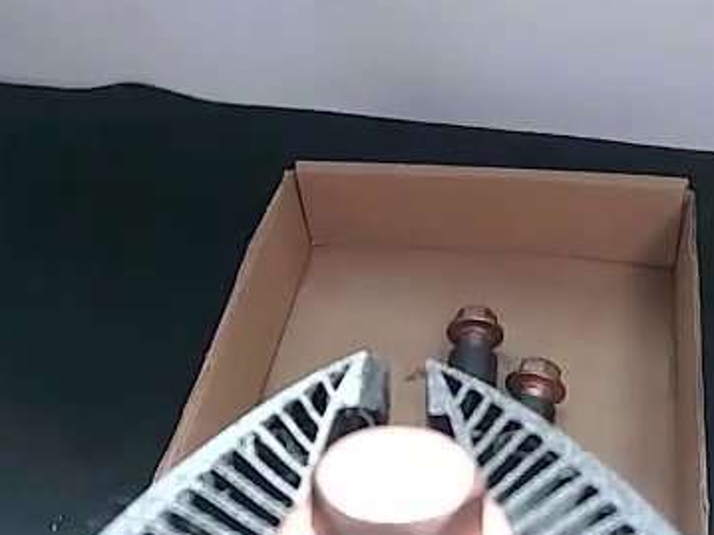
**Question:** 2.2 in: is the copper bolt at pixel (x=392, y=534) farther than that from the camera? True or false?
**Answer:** True

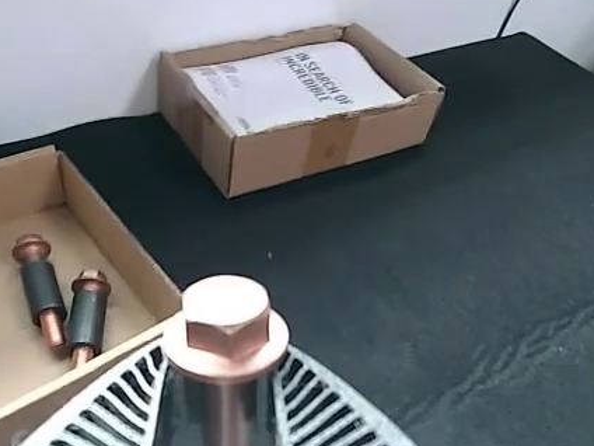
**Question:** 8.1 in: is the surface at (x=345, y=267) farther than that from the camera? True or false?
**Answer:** True

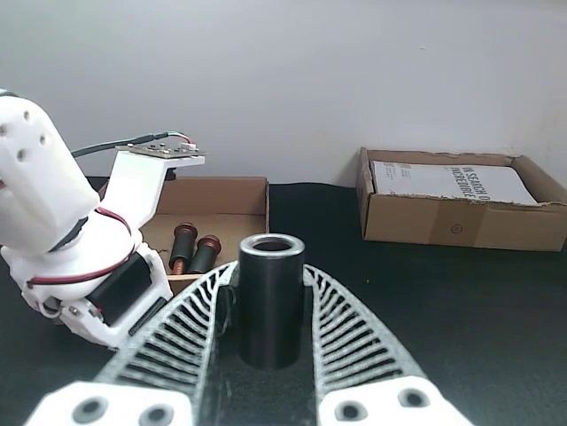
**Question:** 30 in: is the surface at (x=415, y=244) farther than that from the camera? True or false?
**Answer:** False

